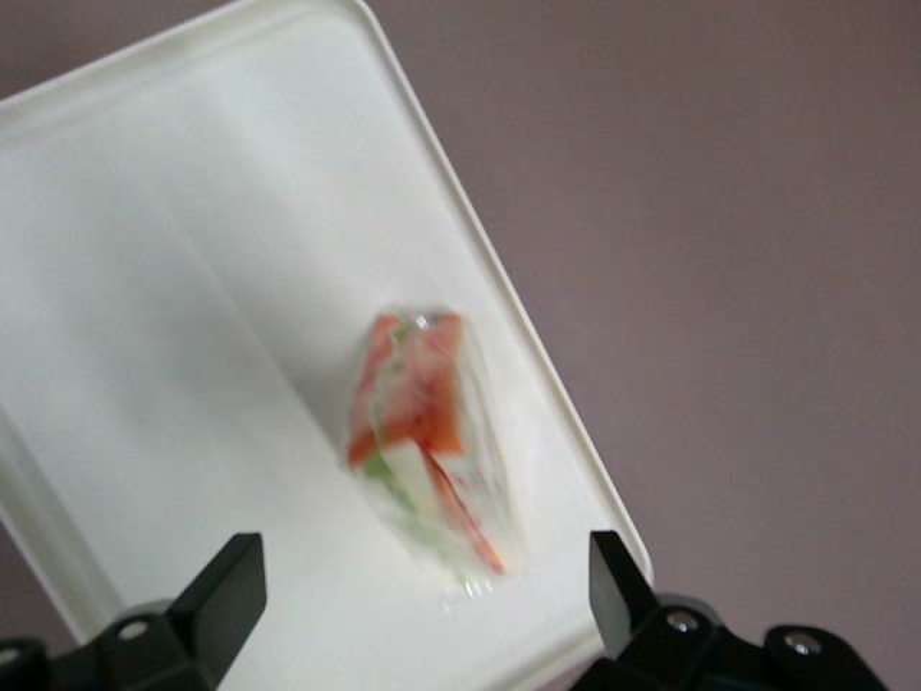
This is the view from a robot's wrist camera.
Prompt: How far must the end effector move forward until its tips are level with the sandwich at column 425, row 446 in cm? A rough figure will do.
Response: 6 centimeters

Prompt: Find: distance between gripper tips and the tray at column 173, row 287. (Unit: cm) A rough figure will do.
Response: 20 centimeters

